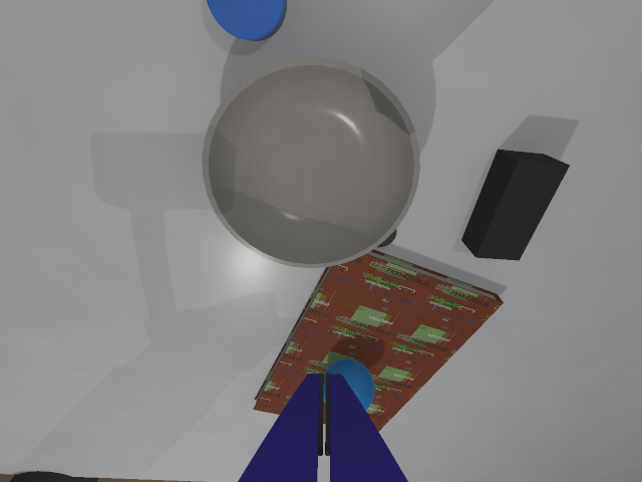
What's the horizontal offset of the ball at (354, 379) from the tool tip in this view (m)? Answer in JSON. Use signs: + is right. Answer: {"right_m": 0.022}
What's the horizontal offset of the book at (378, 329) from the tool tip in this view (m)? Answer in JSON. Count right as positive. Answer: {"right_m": 0.042}
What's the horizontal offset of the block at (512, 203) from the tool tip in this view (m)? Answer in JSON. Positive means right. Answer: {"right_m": 0.108}
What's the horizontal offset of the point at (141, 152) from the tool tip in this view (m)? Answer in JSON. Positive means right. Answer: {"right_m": -0.106}
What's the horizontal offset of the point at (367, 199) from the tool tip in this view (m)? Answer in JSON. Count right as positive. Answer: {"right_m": 0.025}
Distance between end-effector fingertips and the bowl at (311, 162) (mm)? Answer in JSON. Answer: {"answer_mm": 116}
